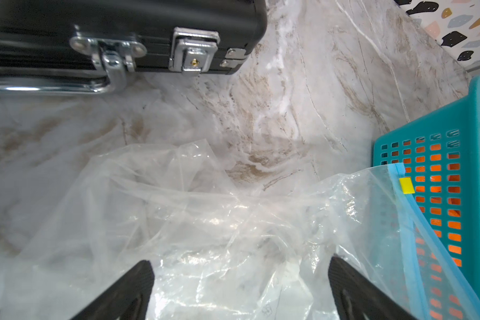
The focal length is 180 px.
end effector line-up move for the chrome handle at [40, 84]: Left: 11.8cm, up: 8.1cm
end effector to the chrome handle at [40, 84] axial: 5.3cm
